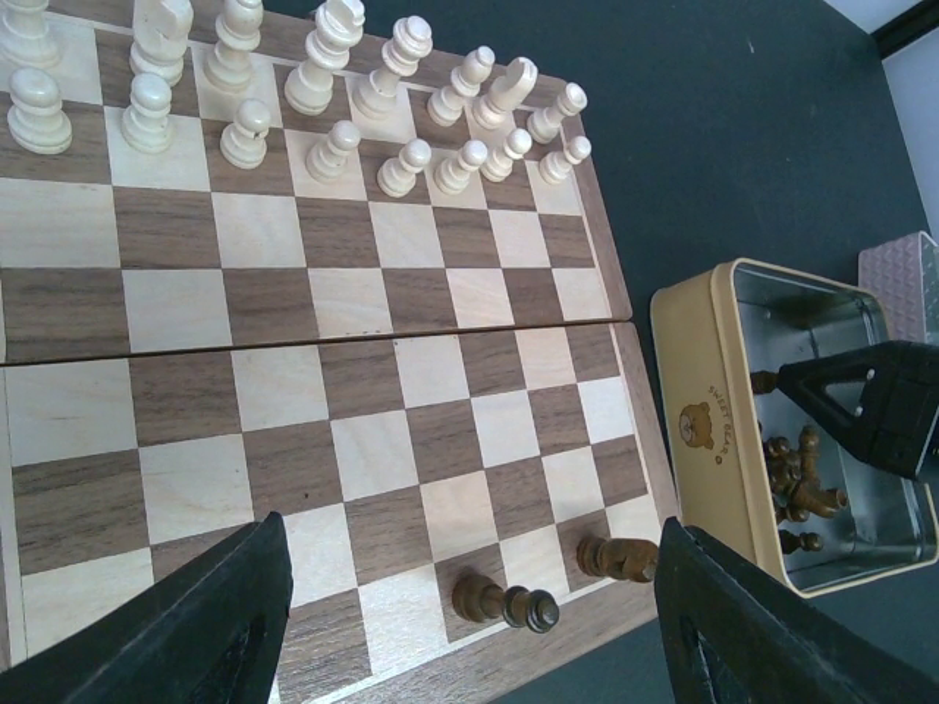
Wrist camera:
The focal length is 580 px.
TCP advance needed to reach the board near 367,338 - 0.136 meters
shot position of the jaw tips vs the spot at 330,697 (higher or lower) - higher
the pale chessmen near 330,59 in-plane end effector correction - left 0.054 meters, then up 0.079 meters
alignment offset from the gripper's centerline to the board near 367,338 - left 0.043 meters, then down 0.021 meters
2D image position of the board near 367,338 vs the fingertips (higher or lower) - higher
